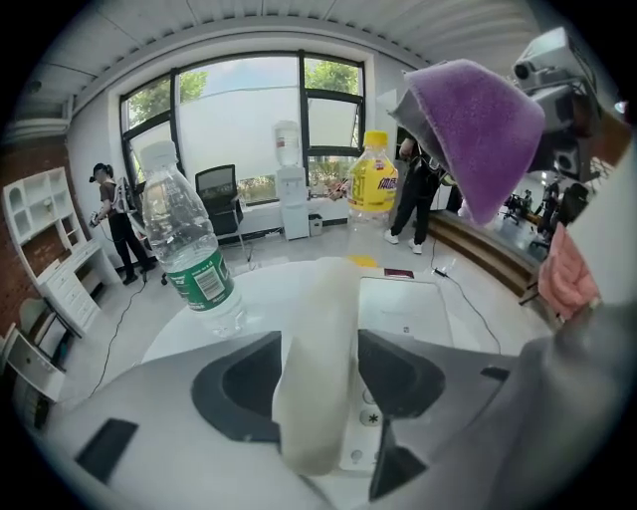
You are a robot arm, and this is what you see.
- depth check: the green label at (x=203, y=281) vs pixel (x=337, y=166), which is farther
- Pixel (x=337, y=166)
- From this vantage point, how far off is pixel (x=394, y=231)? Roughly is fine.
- Around 168cm
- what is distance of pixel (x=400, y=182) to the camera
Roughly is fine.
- Around 172cm
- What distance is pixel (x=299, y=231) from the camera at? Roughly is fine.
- Around 188cm
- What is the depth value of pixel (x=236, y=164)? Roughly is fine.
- Around 173cm
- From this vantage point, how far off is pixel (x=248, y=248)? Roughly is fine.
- Around 180cm
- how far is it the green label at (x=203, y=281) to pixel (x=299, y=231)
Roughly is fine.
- Around 179cm
